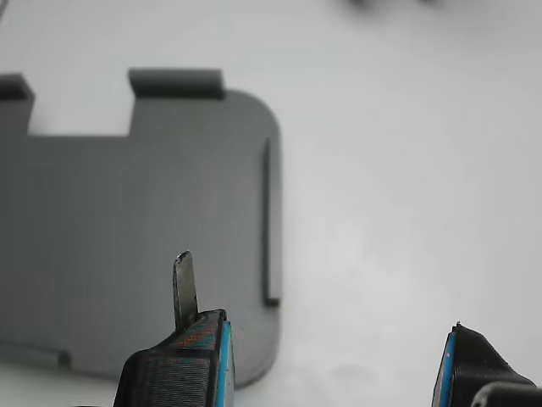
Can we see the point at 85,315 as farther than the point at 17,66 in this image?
No

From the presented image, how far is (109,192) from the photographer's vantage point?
318 millimetres

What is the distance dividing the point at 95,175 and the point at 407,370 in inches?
8.42

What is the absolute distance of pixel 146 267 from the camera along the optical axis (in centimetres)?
30.1

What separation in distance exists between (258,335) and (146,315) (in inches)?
2.34

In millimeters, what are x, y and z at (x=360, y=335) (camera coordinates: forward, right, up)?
(330, 46, -68)

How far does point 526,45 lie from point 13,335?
424 millimetres

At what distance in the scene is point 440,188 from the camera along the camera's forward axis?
36.5 centimetres

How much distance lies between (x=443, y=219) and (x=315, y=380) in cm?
12.8

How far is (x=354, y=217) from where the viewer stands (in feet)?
1.17

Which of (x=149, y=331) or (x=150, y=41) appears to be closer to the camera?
(x=149, y=331)

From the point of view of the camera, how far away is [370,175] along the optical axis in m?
0.37

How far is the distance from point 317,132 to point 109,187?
138 millimetres

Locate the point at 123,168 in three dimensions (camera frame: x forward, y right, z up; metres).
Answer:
(0.322, -0.090, 0.028)

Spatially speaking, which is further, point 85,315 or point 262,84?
point 262,84

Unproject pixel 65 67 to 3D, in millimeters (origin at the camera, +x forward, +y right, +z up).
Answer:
(390, -159, 110)

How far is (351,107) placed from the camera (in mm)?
384

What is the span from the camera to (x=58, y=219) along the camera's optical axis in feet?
1.03

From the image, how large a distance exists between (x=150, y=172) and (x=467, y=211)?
0.20 m

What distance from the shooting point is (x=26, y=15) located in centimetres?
41.0

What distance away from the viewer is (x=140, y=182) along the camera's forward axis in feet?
1.04
